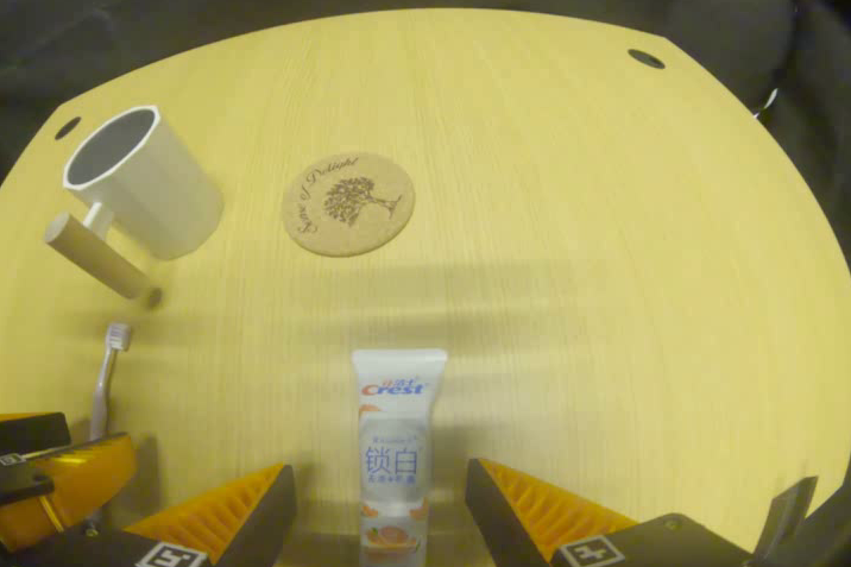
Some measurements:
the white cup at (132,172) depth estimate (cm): 17
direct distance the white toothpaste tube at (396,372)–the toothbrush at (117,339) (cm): 20
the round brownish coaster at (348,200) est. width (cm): 9
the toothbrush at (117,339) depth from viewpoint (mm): 225
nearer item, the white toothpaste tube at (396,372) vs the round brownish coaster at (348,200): white toothpaste tube
